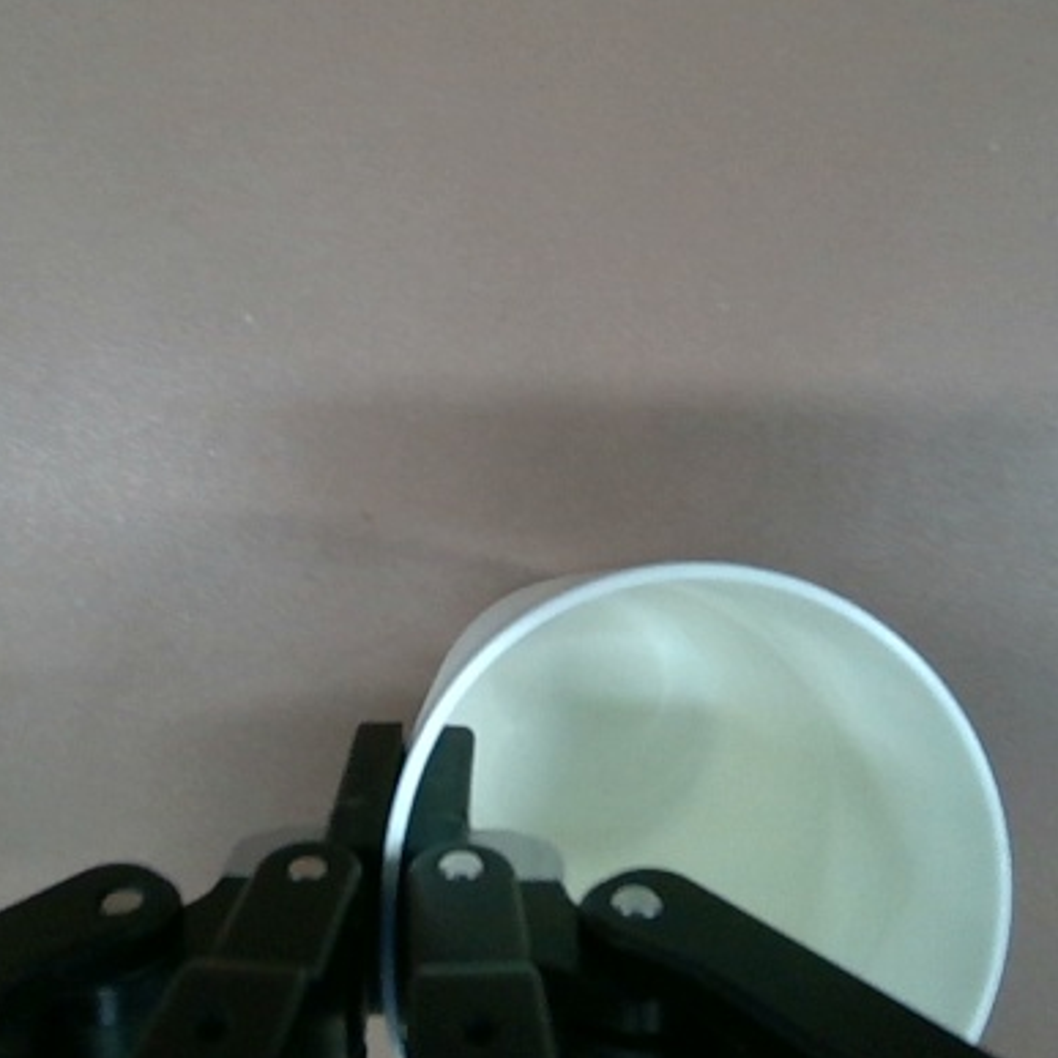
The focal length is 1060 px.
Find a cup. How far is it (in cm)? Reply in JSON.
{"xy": [742, 796], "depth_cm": 19.7}
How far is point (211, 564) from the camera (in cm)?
21.5
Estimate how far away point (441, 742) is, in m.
0.154
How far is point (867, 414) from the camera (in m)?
0.224
